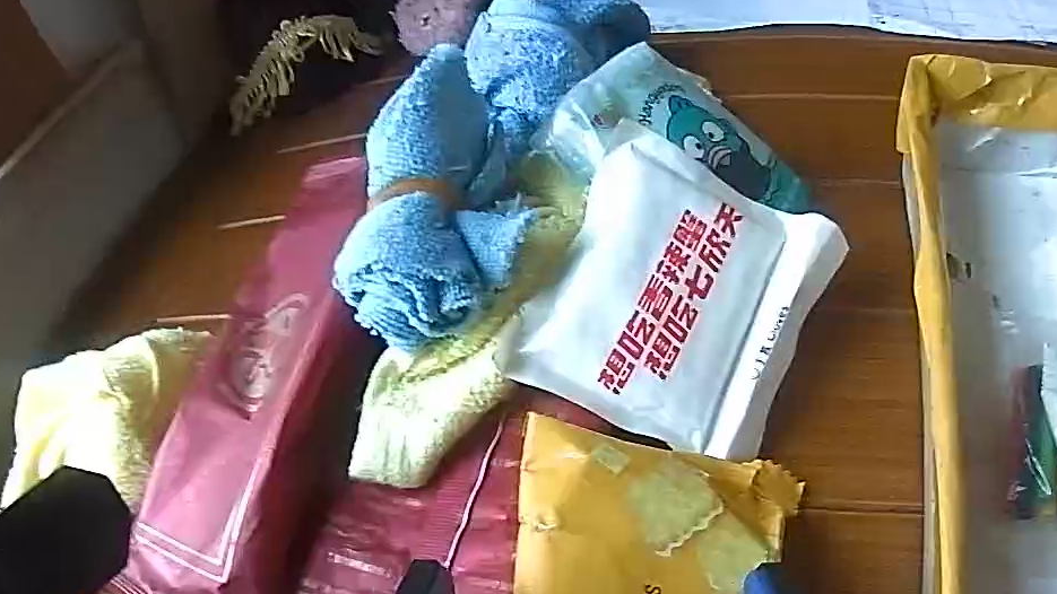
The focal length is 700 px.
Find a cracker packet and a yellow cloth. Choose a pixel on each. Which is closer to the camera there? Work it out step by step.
Cracker packet: pixel (639, 543), depth ~ 13.0 cm
Yellow cloth: pixel (432, 395), depth ~ 16.8 cm
Comparison: 13.0 < 16.8
Closer: cracker packet
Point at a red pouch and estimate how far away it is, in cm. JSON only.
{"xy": [236, 472], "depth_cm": 16.4}
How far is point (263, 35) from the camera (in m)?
0.352
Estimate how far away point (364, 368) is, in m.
0.175
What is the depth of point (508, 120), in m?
0.222
